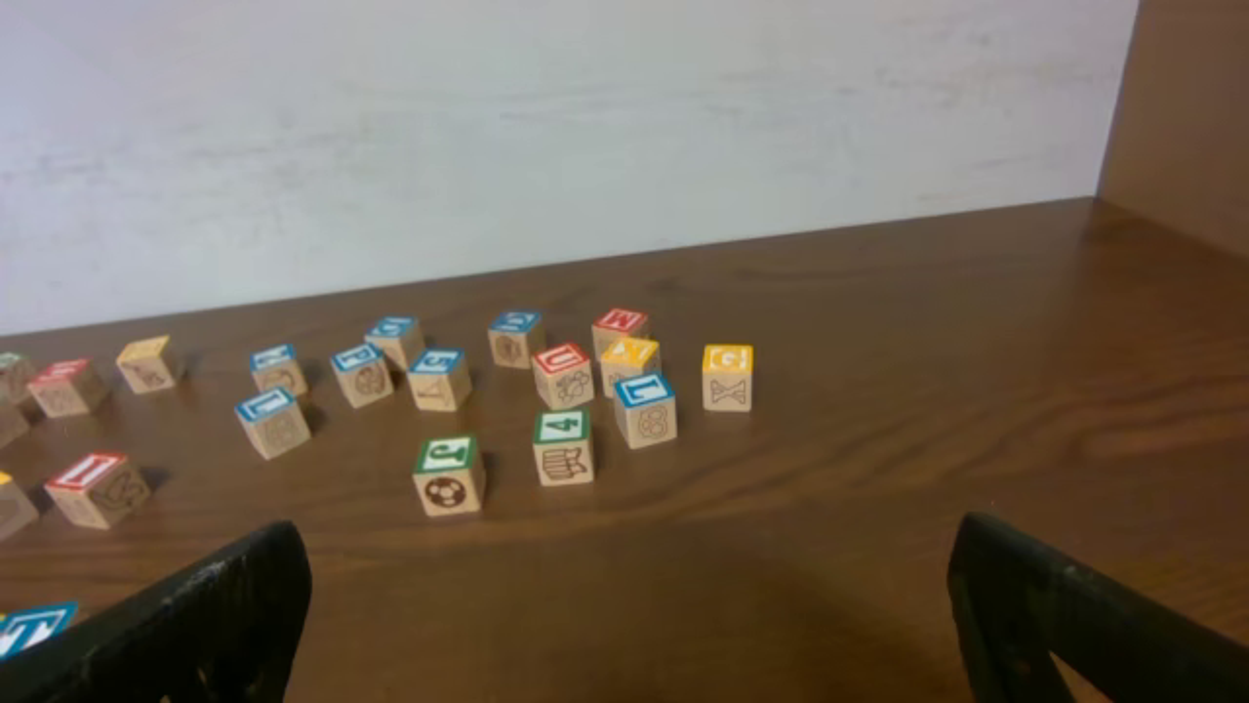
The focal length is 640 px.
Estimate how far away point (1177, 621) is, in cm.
6.1
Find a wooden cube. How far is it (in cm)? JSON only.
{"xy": [449, 475], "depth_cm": 33.0}
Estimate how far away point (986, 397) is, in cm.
38.8
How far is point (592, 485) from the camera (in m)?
0.352
